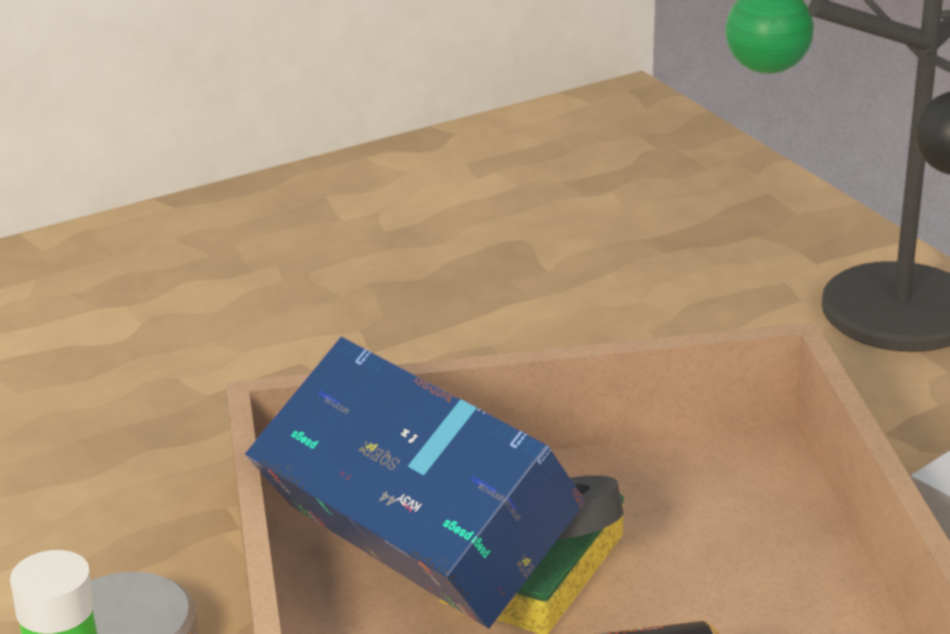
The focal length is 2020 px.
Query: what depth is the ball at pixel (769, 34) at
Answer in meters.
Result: ~1.51 m
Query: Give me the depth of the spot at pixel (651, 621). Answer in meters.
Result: ~1.22 m
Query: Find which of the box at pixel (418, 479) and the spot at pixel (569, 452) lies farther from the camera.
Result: the spot at pixel (569, 452)
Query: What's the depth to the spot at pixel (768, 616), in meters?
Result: ~1.22 m
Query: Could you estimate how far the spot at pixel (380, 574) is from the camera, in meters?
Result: ~1.26 m
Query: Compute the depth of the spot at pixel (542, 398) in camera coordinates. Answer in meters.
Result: ~1.35 m
